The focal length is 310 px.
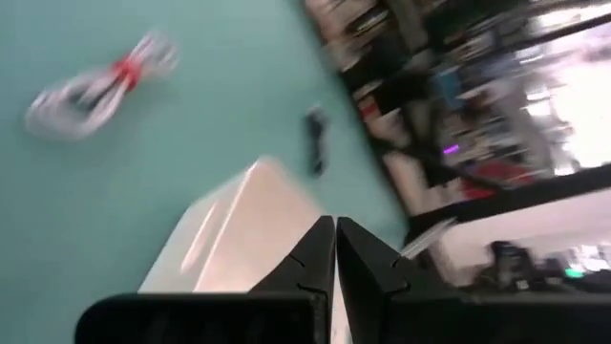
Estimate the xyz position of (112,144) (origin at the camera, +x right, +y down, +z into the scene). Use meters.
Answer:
(-0.162, -0.025, 0.253)

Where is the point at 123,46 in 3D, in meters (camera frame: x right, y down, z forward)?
(-0.176, -0.122, 0.291)

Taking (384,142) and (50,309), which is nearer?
(50,309)

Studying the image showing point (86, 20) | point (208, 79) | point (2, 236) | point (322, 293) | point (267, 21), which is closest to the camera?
point (322, 293)

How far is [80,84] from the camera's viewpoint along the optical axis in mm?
237

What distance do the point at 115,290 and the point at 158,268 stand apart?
3.2 centimetres

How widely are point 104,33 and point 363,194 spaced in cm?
47.5

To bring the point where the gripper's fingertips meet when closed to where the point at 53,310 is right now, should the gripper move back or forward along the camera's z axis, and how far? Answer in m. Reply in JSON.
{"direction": "forward", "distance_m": 0.080}

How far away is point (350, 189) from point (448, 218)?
250 mm

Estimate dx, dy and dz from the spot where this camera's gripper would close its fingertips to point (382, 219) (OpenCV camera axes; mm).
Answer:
(141, 71, 522)

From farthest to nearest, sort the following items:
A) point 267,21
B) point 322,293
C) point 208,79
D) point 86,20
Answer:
point 267,21, point 208,79, point 86,20, point 322,293

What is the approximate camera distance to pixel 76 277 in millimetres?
204

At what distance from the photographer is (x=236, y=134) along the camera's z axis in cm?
39.2

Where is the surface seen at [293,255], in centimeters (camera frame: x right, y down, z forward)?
(-0.3, 1.9, 7.3)

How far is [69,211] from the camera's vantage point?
21.3 cm

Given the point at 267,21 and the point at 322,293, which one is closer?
the point at 322,293

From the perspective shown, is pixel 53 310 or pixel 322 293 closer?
pixel 322 293

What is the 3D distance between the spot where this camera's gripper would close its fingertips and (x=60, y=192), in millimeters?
209

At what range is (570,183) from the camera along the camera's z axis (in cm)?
55.2

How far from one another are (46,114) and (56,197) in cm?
6.2

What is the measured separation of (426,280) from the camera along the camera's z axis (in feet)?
0.206

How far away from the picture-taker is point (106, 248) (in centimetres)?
22.6

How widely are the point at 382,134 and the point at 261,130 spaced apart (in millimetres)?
364

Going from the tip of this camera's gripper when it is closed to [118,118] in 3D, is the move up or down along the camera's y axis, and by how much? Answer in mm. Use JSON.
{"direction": "up", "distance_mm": 68}

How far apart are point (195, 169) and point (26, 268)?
157 mm

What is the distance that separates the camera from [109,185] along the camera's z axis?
9.51 inches

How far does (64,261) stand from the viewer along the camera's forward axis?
0.662 ft
